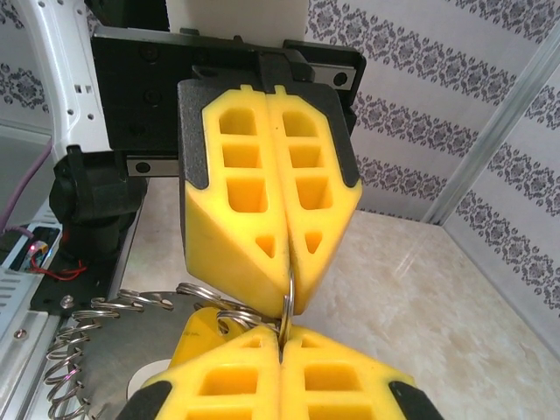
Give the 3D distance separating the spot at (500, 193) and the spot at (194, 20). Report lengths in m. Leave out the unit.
0.856
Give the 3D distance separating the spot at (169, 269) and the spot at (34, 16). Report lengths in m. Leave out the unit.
0.312
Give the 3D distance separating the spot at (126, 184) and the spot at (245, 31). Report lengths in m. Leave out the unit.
0.289
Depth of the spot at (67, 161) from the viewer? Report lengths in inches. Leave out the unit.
13.4
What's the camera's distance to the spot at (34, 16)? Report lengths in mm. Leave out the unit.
338
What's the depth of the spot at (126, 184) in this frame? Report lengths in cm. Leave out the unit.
37.1
